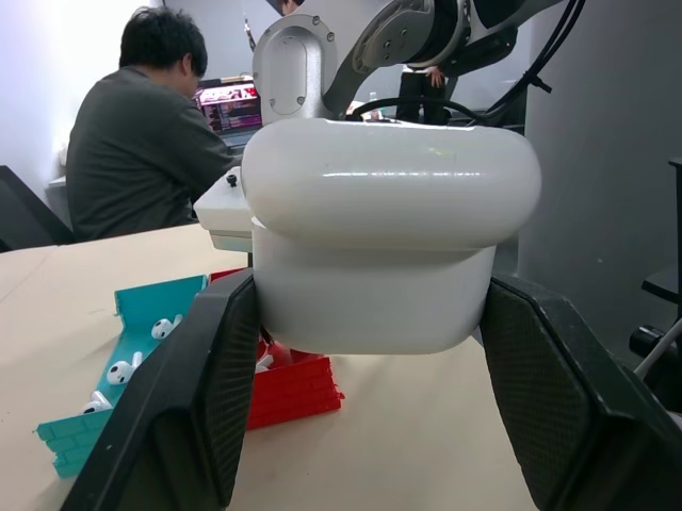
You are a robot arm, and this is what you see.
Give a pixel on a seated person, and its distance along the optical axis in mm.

<148, 128>, 896 millimetres

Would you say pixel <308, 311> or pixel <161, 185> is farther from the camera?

pixel <161, 185>

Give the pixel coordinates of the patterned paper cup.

not in the image

